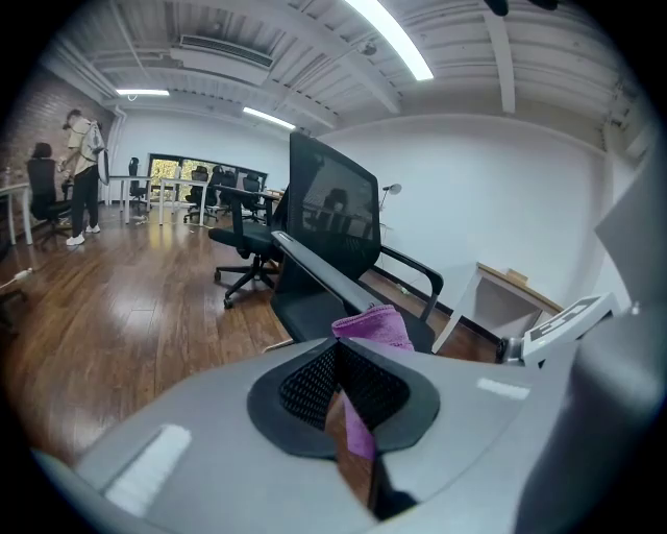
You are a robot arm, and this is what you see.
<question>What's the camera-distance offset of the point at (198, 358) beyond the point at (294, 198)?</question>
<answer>0.4ft</answer>
